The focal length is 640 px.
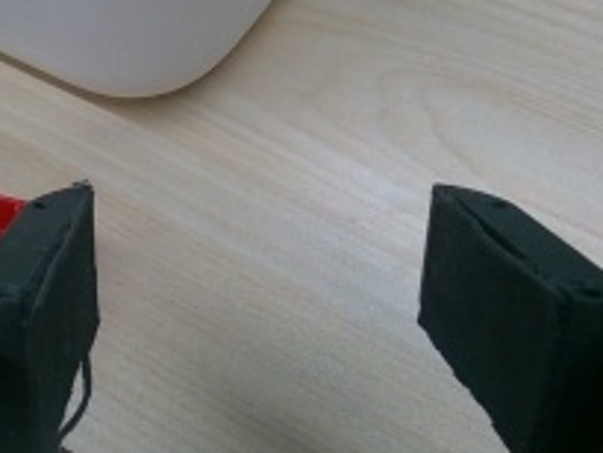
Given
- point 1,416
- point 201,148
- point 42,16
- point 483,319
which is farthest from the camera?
point 201,148

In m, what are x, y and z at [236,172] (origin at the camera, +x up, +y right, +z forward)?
(0.015, -0.018, 0.171)

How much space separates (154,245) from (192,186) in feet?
0.064

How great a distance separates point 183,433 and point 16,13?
0.109 m

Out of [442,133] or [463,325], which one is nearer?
[463,325]

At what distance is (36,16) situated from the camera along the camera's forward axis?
0.146 meters

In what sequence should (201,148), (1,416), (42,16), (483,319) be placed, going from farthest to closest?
(201,148), (42,16), (483,319), (1,416)

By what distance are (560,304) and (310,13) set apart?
0.146 meters

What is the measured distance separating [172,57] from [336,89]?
0.052 metres

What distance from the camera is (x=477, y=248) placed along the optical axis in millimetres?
90

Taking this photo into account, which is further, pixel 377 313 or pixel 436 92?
pixel 436 92

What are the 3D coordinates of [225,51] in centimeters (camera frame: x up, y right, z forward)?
(4.8, -2.1, 17.1)

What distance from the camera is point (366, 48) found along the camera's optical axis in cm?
19.3

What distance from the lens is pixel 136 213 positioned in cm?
16.4

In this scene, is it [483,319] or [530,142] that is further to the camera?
[530,142]

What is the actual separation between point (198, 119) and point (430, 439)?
0.100 m

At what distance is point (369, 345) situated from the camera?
15.4 cm

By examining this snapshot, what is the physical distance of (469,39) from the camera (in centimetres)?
19.6

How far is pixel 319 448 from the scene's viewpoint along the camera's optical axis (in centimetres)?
14.3

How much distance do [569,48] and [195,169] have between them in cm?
11.5

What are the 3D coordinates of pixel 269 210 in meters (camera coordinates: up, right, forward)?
(0.004, -0.009, 0.167)

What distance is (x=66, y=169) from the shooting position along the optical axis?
168 millimetres

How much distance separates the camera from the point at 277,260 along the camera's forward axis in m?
0.161
